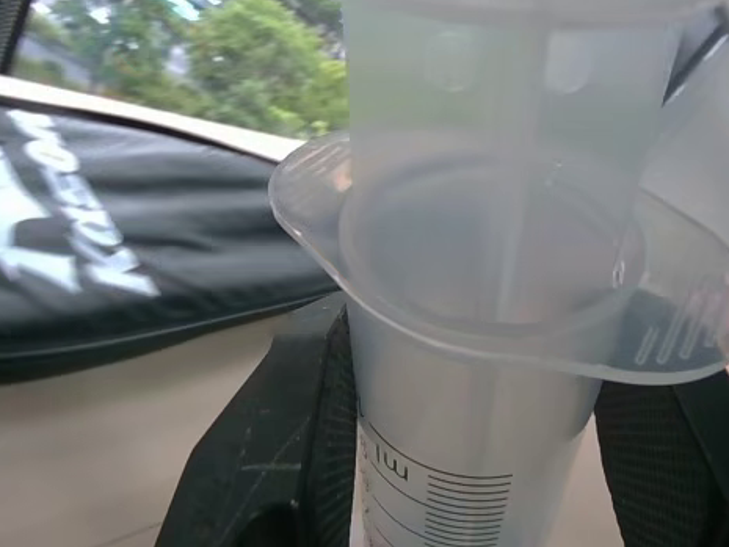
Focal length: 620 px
Query: How far apart, point to point, are the surface at (49, 347) and the surface at (58, 118)? Answer in cm. Tell me briefly.
Result: ~17.8 cm
Query: Is the distance from the camera to the surface at (395, 546) smaller than the distance from the camera to the surface at (49, 347)? Answer yes or no.
Result: yes
Query: quick check: the surface at (58, 118) or the surface at (311, 389) closer to cam? Tell me briefly.
Result: The nearer one is the surface at (311, 389).
Query: Depth difference? the surface at (146, 239) vs. the surface at (319, 323). Answer in cm. Tell me briefly.
Result: 28.2 cm behind.
Query: Where along the depth axis is the surface at (450, 544), counting from the camera? Answer in cm. Tell me briefly.
Result: Looks like 8.8 cm.
